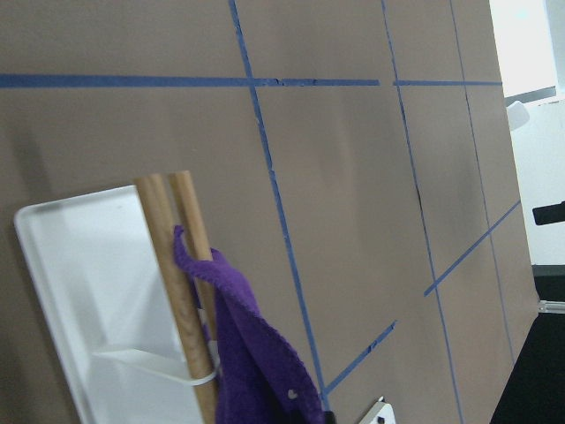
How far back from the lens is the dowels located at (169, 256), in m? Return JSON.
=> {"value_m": 0.233}
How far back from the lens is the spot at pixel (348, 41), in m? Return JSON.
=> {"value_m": 0.658}
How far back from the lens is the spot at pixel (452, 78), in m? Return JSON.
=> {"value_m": 1.016}
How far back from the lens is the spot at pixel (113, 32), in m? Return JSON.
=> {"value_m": 0.361}
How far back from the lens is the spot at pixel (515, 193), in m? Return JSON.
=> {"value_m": 1.378}
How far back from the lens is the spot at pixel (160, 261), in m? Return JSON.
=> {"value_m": 0.234}
